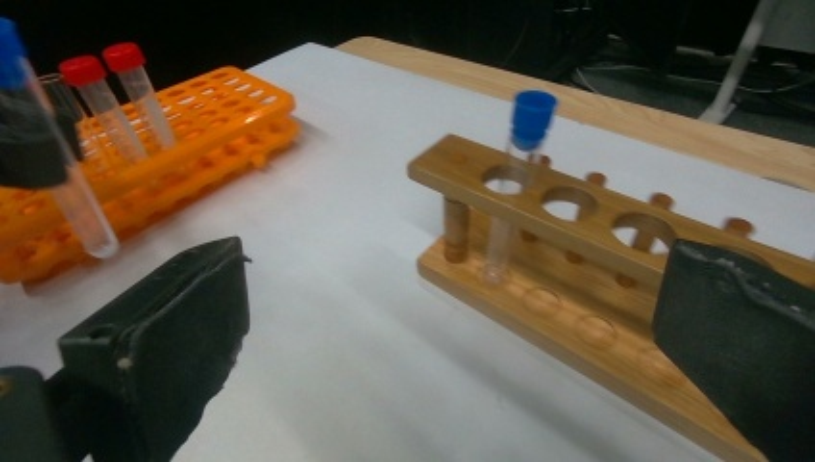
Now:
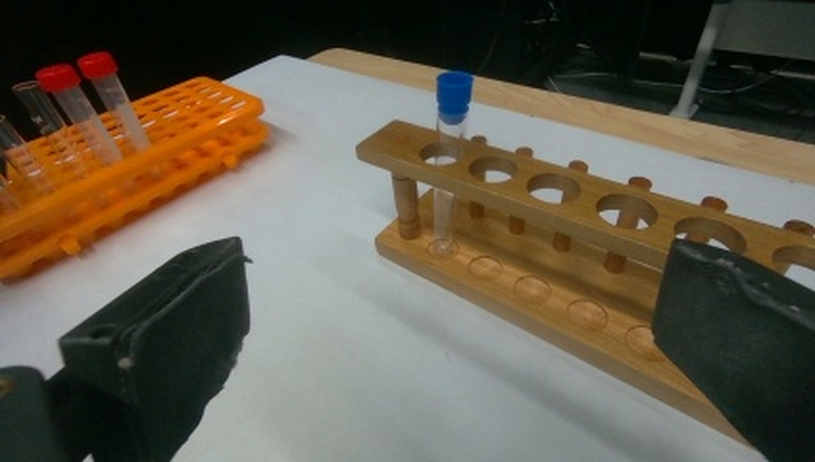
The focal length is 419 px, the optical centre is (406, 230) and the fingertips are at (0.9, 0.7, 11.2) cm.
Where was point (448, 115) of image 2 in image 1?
[522, 140]
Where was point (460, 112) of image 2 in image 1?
[536, 138]
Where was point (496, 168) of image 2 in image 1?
[568, 199]
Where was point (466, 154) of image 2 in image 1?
[536, 183]
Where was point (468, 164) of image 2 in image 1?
[539, 195]
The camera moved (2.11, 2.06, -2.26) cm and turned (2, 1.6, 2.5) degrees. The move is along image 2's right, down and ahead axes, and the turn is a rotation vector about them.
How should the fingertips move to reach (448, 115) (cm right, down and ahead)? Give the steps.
Same point in image 1: (522, 140)
Lens distortion: small
Corrected for the turn = (522, 140) rotated by (-2, -1.6, -2.5) degrees = (505, 151)
Shift in x = 505 - 448 = 57 px
Pixels from centre = 505 - 406 = 99 px
Depth = (focal length * move right - pixels from centre * move ahead) / shift = (419 * 2.11 - 99 * (-2.26)) / 57 = (884.09 - (-223.74)) / 57 = 1107.83 / 57 = 19.4 cm
Right of the camera = (x - centre x) * depth / focal length = (448 - 406) * 19.4 / 419 = 1.9 cm
Down from the camera = (y - centre y) * depth / focal length = (115 - 230) * 19.4 / 419 = -5.3 cm
From the fingertips = (right, down, depth) - fingertips = (1.9, -5.3, 19.4) - (0.9, 0.7, 11.2) = (1.0, -6.0, 8.2) cm
If I closed now, would that point be between the fingertips? no
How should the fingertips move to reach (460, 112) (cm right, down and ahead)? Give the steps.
Same point in image 1: (536, 138)
Lens distortion: small
Corrected for the turn = (536, 138) rotated by (-2, -1.6, -2.5) degrees = (519, 149)
Shift in x = 519 - 460 = 59 px
Pixels from centre = 519 - 406 = 113 px
Depth = (focal length * move right - pixels from centre * move ahead) / shift = (419 * 2.11 - 113 * (-2.26)) / 59 = (884.09 - (-255.38)) / 59 = 1139.47 / 59 = 19.3 cm
Right of the camera = (x - centre x) * depth / focal length = (460 - 406) * 19.3 / 419 = 2.5 cm
Down from the camera = (y - centre y) * depth / focal length = (112 - 230) * 19.3 / 419 = -5.4 cm
From the fingertips = (right, down, depth) - fingertips = (2.5, -5.4, 19.3) - (0.9, 0.7, 11.2) = (1.6, -6.1, 8.1) cm
If I closed now, would that point be between the fingertips? no
